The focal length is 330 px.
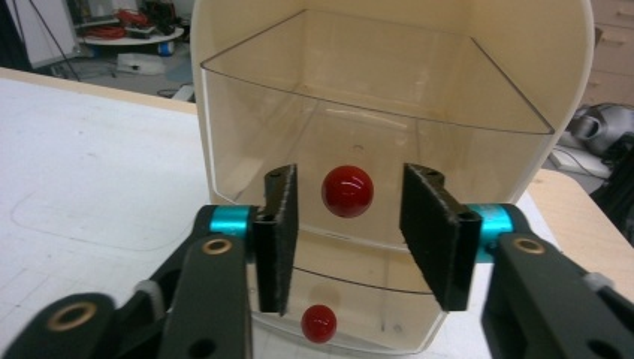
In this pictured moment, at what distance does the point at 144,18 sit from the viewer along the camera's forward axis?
7.423 ft

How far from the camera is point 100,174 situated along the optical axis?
0.309 meters

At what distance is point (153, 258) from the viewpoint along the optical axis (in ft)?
0.781

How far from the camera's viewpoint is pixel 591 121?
1.901 meters

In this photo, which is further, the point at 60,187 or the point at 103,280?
the point at 60,187

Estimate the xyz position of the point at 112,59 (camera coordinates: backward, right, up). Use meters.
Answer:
(-2.221, -1.401, 0.826)

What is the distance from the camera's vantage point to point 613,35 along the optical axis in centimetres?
195.9

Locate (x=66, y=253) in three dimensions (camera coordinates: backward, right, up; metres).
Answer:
(-0.232, -0.180, -0.054)

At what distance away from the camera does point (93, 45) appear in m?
2.136

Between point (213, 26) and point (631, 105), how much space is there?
285.2 centimetres

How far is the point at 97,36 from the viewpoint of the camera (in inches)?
82.83

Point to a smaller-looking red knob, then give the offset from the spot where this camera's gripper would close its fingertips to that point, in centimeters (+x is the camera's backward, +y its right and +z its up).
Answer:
(319, 322), offset (-3.8, -0.8, -6.0)

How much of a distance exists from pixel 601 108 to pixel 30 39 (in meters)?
2.792

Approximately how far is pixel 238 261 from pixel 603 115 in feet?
8.167

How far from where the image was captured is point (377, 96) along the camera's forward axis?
0.906ft

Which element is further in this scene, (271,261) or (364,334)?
(364,334)

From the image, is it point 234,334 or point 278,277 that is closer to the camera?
point 234,334

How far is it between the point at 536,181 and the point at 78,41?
8.375 ft
